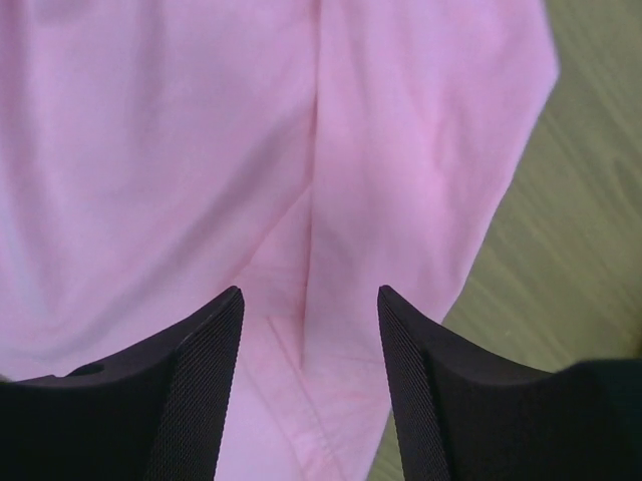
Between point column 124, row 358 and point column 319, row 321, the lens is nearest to point column 124, row 358.
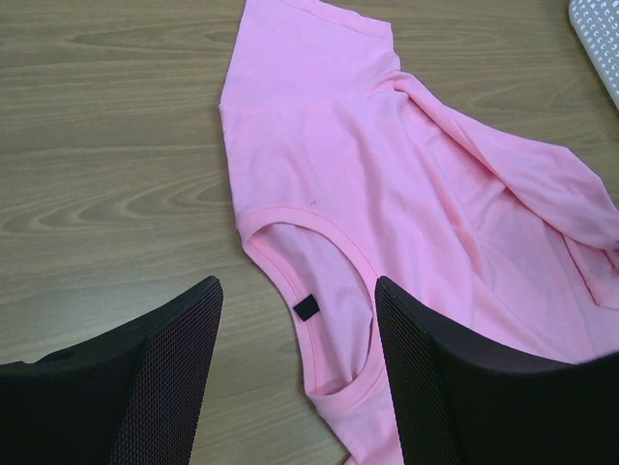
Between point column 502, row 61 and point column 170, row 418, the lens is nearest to point column 170, row 418.
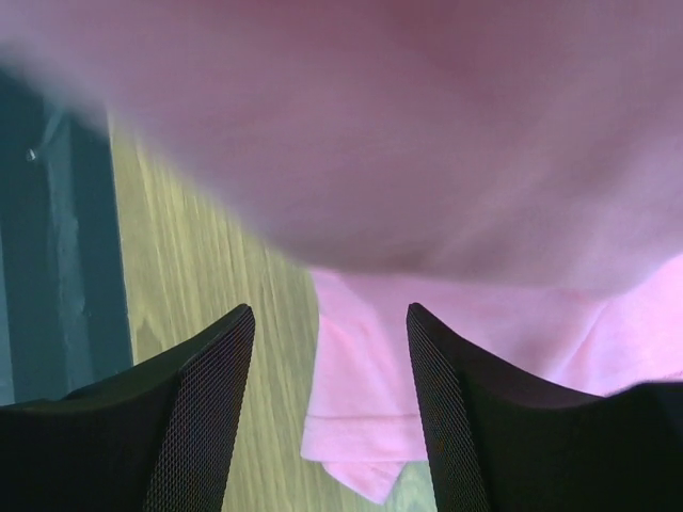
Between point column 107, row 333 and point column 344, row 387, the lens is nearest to point column 344, row 387.
